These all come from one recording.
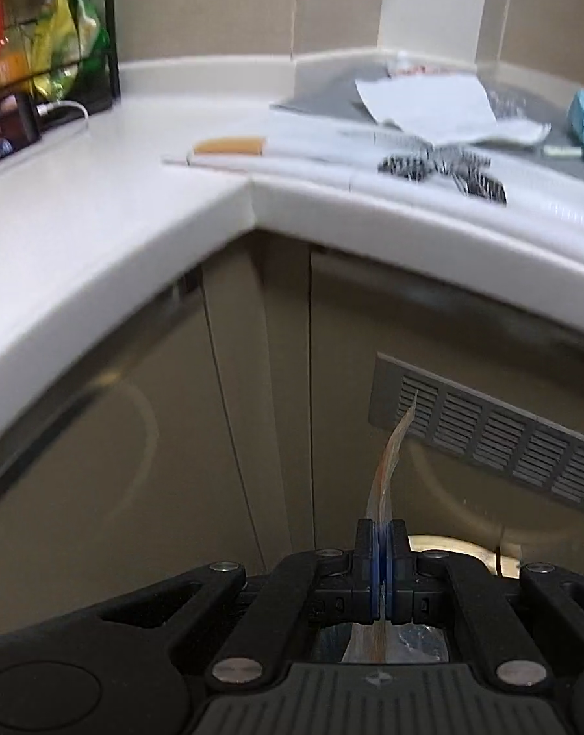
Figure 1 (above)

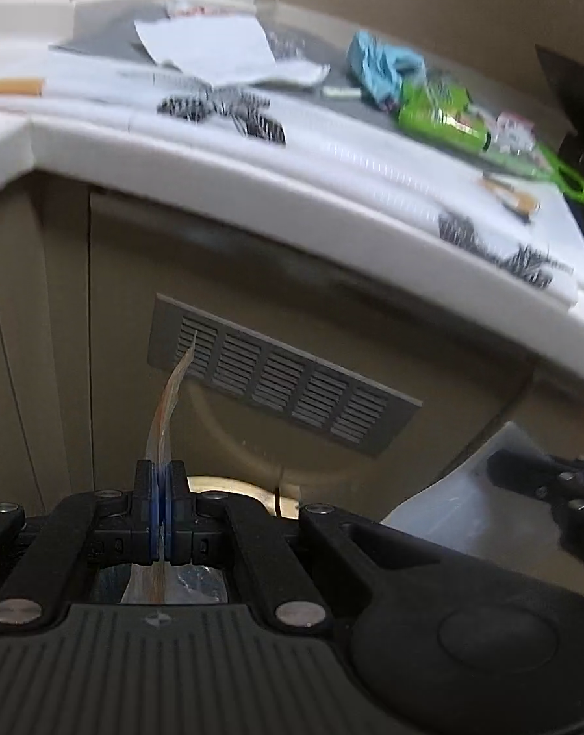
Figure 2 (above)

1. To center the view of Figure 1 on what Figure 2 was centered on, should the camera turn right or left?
Right
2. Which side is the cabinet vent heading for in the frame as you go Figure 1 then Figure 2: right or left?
Left
